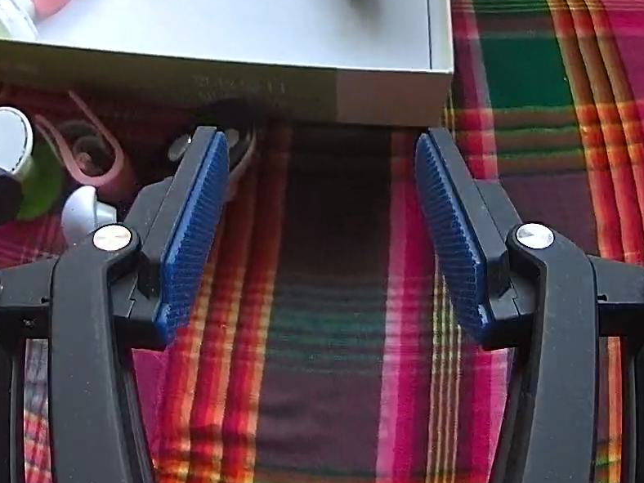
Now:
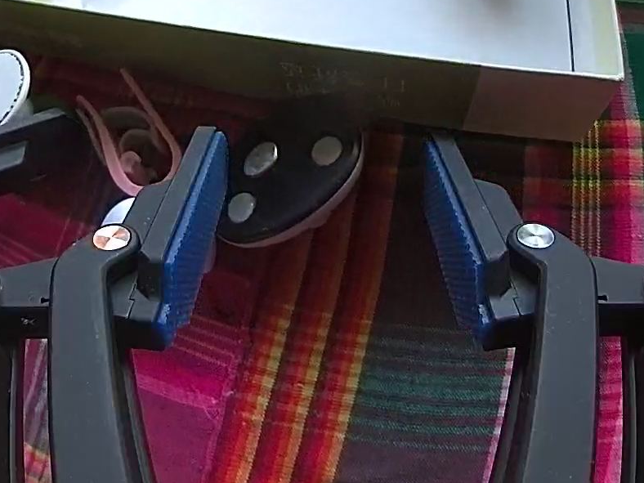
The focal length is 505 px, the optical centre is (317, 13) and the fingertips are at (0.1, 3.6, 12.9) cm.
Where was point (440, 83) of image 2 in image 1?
[318, 85]
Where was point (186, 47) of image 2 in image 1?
[120, 69]
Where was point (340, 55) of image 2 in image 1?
[234, 66]
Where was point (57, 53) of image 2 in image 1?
[16, 81]
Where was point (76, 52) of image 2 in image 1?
[31, 79]
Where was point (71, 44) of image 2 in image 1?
[27, 72]
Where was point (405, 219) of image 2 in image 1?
[297, 191]
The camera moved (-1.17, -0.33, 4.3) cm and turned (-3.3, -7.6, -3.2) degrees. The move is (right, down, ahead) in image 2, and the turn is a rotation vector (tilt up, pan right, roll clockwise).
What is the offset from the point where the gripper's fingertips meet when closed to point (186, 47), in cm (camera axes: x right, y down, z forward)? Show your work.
In image 1: (120, 69)
Lens distortion: too large to triangulate
Depth ≈ 13.7 cm
Right of the camera = (x − centre x) × depth / focal length = (186 − 317) × 13.7 / 505 = -3.6 cm
Down from the camera = (y − centre y) × depth / focal length = (47 − 13) × 13.7 / 505 = 0.9 cm
From the fingertips = (right, down, depth) − fingertips = (-3.6, 0.9, 13.7) − (0.1, 3.6, 12.9) = (-3.7, -2.7, 0.8) cm
If I closed now, would that point be between the fingertips? no
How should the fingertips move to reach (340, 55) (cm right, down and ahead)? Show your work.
In image 1: (234, 66)
Lens distortion: small
Corrected for the turn = (234, 66) rotated by (3.3, 7.6, 3.2) degrees = (300, 33)
Disparity in x = 300 − 340 = -40 px
Pixels from centre = 300 − 317 = -17 px
Depth = (focal length × move right − pixels from centre × move ahead) / disparity = (505 × (-1.17) − (-17) × 4.3) / (-40) = (-590.85 − (-73.1)) / (-40) = -517.75 / (-40) = 12.9 cm
Right of the camera = (x − centre x) × depth / focal length = (340 − 317) × 12.9 / 505 = 0.6 cm
Down from the camera = (y − centre y) × depth / focal length = (55 − 13) × 12.9 / 505 = 1.1 cm
From the fingertips = (right, down, depth) − fingertips = (0.6, 1.1, 12.9) − (0.1, 3.6, 12.9) = (0.5, -2.5, 0.0) cm
If I closed now, would that point be between the fingertips? no
